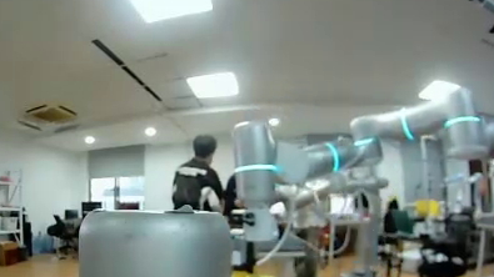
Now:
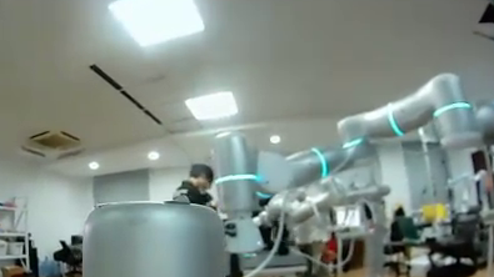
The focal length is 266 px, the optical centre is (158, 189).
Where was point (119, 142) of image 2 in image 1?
[117, 118]
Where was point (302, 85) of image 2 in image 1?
[305, 71]
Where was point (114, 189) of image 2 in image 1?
[109, 162]
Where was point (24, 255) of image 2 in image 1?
[18, 229]
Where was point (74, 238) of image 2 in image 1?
[67, 213]
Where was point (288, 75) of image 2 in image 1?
[292, 60]
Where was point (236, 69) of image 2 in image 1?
[241, 50]
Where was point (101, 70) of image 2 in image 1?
[104, 45]
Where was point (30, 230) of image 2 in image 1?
[24, 204]
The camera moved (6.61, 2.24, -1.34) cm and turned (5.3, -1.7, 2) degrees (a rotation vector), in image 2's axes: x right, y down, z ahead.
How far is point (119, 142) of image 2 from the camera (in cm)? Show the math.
Same point in image 1: (117, 118)
Lens distortion: small
With the camera's turn undone = (117, 118) rotated by (-5.3, 1.7, -2) degrees = (124, 145)
Disparity in x = 124 − 119 = 5 px, too small to triangulate
Depth by eye ≈ 462.1 cm
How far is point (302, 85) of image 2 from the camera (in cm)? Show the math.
Same point in image 1: (305, 71)
Lens distortion: too large to triangulate
Depth by eye ≈ 276.0 cm
